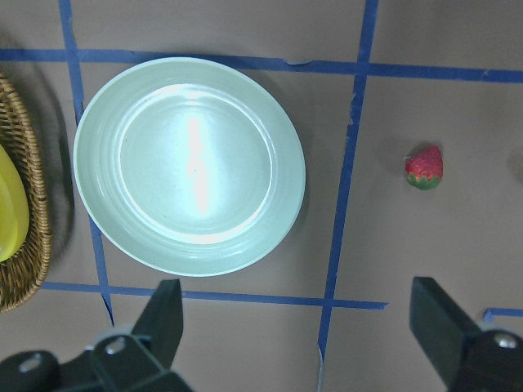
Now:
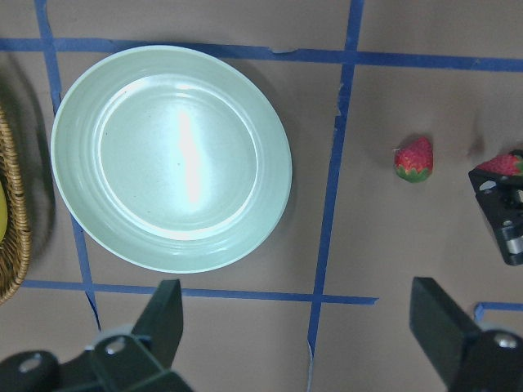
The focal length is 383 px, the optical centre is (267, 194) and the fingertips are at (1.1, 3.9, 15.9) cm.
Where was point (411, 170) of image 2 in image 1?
[422, 177]
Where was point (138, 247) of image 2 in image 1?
[154, 251]
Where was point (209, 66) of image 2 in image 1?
[226, 77]
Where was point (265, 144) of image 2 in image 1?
[279, 152]
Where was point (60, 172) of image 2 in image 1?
[81, 177]
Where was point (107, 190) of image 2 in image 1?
[125, 195]
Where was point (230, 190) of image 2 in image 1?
[244, 196]
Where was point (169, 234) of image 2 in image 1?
[184, 238]
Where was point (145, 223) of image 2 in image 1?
[161, 227]
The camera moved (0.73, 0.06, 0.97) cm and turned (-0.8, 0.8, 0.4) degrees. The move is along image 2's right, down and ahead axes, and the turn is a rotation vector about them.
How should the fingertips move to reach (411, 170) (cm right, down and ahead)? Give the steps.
In image 1: (422, 177)
Lens distortion: small
Without the rotation = (422, 177) rotated by (0.8, -0.8, -0.4) degrees = (416, 171)
Parallax in x = 416 - 411 = 5 px, too small to triangulate
Depth ~ 30.6 cm
Right of the camera = (x - centre x) * depth / focal length = (411 - 267) * 30.6 / 383 = 11.5 cm
Down from the camera = (y - centre y) * depth / focal length = (170 - 194) * 30.6 / 383 = -1.9 cm
From the fingertips = (right, down, depth) - fingertips = (11.5, -1.9, 30.6) - (1.1, 3.9, 15.9) = (10.4, -5.8, 14.7) cm
Between the fingers? no
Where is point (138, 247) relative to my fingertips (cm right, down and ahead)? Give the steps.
In image 1: (154, 251)
Lens distortion: small
Without the rotation = (154, 251) rotated by (0.8, -0.8, -0.4) degrees = (149, 247)
Parallax in x = 149 - 138 = 11 px
Pixels from centre = 149 - 267 = -118 px
Depth = (focal length * move right - pixels from centre * move ahead) / parallax = (383 * 0.73 - (-118) * 0.97) / 11 = (279.59 - (-114.46)) / 11 = 394.05 / 11 = 35.8 cm
Right of the camera = (x - centre x) * depth / focal length = (138 - 267) * 35.8 / 383 = -12.1 cm
Down from the camera = (y - centre y) * depth / focal length = (247 - 194) * 35.8 / 383 = 5.0 cm
From the fingertips = (right, down, depth) - fingertips = (-12.1, 5.0, 35.8) - (1.1, 3.9, 15.9) = (-13.2, 1.1, 19.9) cm
Between the fingers? no
